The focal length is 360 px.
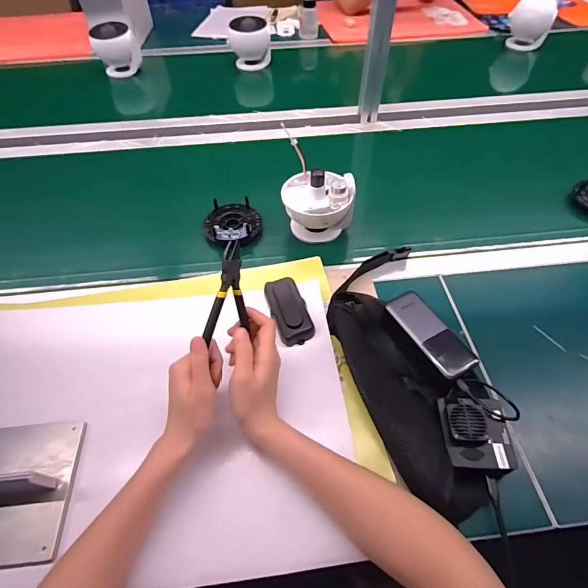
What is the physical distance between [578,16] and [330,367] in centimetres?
167.6

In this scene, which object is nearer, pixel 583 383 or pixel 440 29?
pixel 583 383

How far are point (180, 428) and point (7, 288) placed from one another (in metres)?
0.423

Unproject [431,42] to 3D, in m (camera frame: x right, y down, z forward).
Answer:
(0.480, -0.877, 1.275)

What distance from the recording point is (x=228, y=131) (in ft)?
2.896

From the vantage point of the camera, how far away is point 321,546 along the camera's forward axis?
0.389 meters

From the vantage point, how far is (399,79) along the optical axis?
138.2 cm

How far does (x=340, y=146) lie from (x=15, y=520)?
3.116ft

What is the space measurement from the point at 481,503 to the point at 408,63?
1453mm

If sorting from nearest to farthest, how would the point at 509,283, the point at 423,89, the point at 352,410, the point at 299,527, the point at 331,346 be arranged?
1. the point at 299,527
2. the point at 352,410
3. the point at 331,346
4. the point at 509,283
5. the point at 423,89

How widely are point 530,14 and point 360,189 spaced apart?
2.328 feet

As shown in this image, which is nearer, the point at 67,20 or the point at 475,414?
the point at 475,414

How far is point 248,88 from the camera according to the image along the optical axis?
3.711ft

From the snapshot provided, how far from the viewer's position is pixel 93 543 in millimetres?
347

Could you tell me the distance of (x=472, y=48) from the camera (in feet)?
4.065

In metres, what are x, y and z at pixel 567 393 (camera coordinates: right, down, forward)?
(0.357, 0.130, 0.475)

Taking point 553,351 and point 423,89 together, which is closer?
point 553,351

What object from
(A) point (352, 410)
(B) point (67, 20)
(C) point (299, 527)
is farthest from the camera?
(B) point (67, 20)

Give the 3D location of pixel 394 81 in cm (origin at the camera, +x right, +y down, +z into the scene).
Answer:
(38.5, -81.2, 139.3)

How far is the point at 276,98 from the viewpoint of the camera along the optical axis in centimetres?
130.7

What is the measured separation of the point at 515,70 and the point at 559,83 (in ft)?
1.879

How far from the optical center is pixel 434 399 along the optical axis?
444 millimetres

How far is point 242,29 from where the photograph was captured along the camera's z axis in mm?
1003
